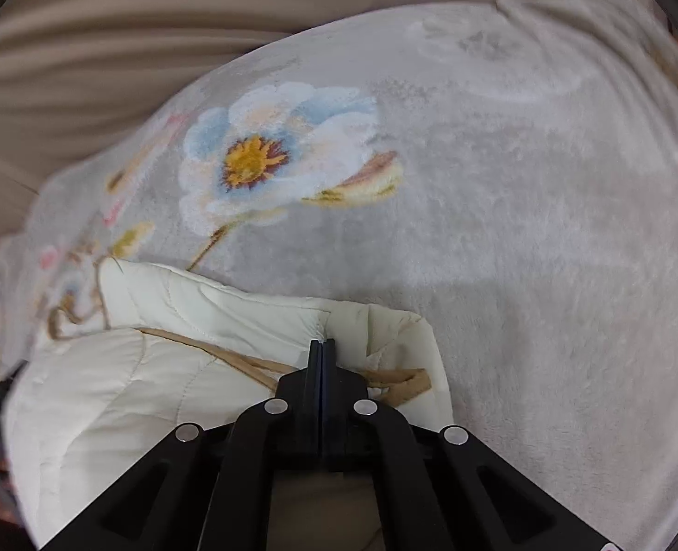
<question>What depth does the camera see the point at (221,148) at (mm)?</question>
<answer>204</answer>
<question>Please compute the straight-line distance between the point at (477,109) and the point at (143,79). Report lengths in mm.</question>
<answer>447</answer>
<question>the depth at the point at (191,153) (mm)?</question>
<answer>214</answer>
<question>Range to the point at (477,109) (mm)?</question>
<answer>161</answer>
<question>So how far away from us is the point at (514,227) in this picture (mm)?</question>
<answer>126</answer>
<question>the depth at the point at (121,301) (mm)?</question>
<answer>162</answer>
<question>From the camera, how far is the point at (143,79) (mm)?</question>
<answer>281</answer>
<question>I'd like the distance from the camera to the point at (541,374). Report lengths in mm.</question>
<answer>96</answer>
